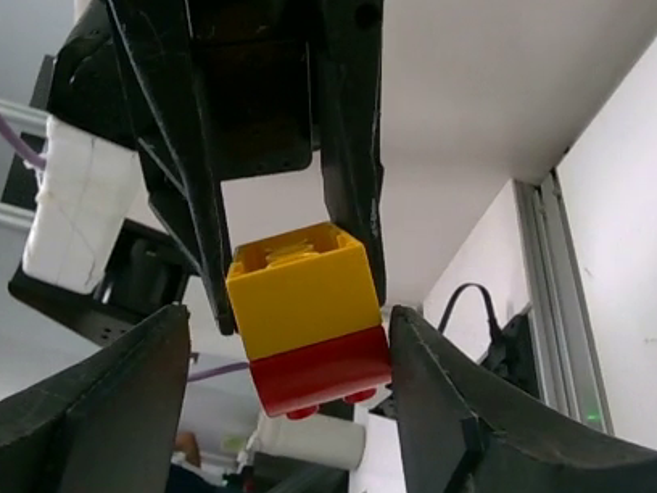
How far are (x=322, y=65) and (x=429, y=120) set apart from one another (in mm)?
566

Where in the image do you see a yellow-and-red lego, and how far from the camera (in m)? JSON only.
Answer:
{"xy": [306, 314], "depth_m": 0.140}

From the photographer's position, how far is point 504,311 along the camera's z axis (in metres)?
0.697

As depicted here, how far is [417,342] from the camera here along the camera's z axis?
0.115 m

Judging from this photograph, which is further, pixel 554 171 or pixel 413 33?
pixel 554 171

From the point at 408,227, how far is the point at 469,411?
31.14 inches

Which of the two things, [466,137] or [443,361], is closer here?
[443,361]

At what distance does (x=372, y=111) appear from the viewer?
17.6 cm

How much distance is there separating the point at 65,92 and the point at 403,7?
41.3cm

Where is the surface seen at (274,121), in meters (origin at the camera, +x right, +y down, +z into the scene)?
(-0.019, -0.043, 0.219)

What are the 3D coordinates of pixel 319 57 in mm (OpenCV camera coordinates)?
(-3, -56, 185)

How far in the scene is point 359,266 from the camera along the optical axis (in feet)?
0.460

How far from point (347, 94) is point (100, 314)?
0.361 metres

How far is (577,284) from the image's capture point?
1.935 ft

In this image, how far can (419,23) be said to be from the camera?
2.110 ft

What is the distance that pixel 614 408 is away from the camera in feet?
1.601

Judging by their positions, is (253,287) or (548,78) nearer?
(253,287)

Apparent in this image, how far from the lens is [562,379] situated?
570 millimetres
